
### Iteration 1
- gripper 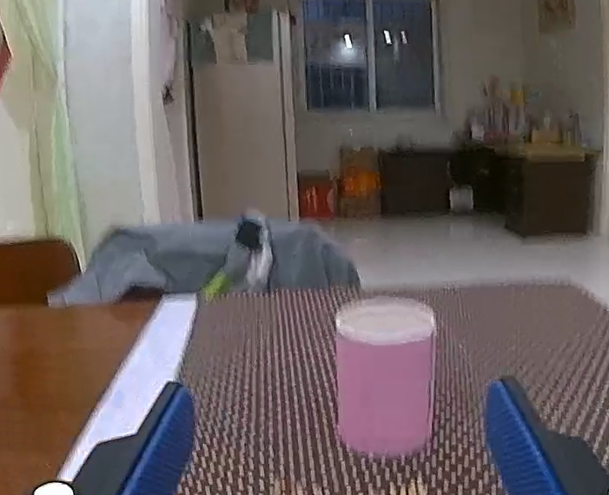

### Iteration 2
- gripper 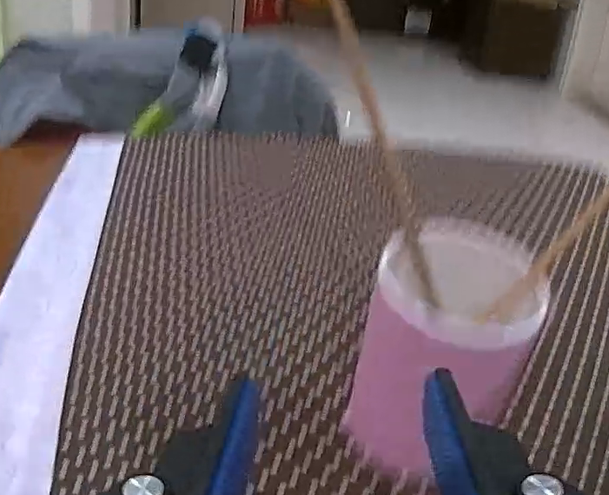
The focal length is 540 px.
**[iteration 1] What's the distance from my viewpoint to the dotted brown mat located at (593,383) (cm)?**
It's about 49 centimeters away.

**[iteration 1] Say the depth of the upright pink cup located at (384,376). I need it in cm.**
The camera is 40 centimeters from the upright pink cup located at (384,376).


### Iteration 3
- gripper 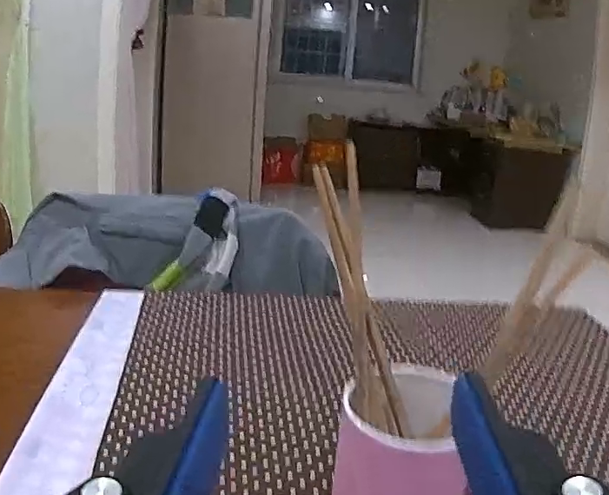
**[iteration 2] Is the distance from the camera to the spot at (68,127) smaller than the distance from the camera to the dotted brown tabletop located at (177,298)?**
No


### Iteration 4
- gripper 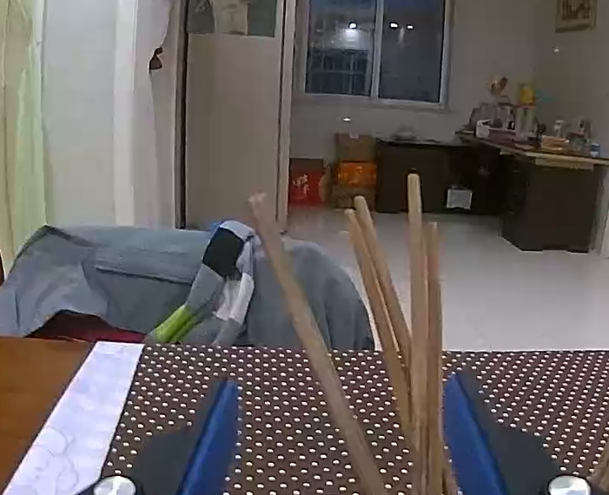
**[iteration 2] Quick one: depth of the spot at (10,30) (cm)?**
It's about 206 centimeters away.

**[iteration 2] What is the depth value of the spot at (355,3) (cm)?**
The camera is 408 centimeters from the spot at (355,3).

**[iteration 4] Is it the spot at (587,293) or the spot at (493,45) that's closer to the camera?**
The spot at (587,293), it seems.

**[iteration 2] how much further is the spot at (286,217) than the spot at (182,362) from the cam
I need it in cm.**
15 centimeters.

